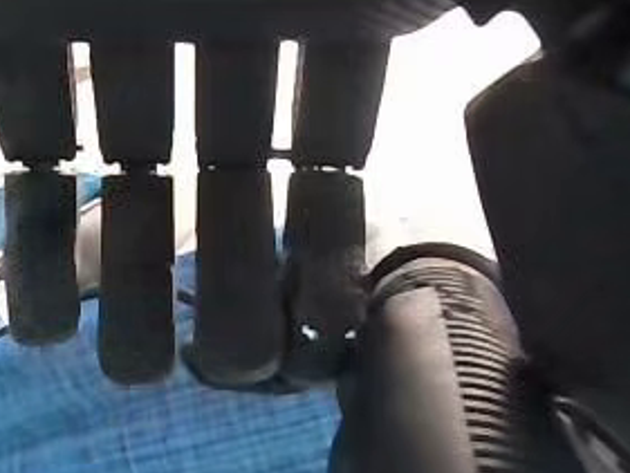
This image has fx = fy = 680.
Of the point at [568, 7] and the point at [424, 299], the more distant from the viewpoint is the point at [424, 299].
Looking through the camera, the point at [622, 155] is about 6.5cm away.
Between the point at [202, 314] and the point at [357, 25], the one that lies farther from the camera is the point at [202, 314].
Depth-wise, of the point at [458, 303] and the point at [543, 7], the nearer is the point at [543, 7].
